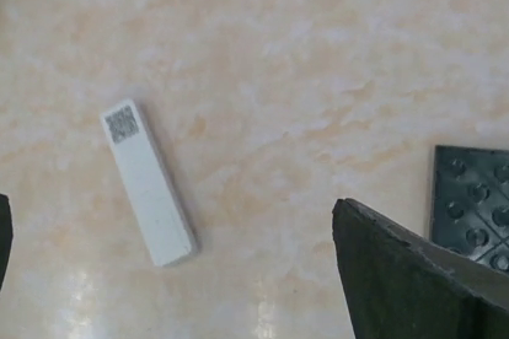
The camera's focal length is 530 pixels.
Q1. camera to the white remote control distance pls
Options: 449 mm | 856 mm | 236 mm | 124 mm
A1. 449 mm

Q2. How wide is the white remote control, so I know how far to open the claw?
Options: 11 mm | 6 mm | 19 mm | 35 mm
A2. 35 mm

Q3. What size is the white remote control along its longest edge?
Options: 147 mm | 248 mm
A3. 147 mm

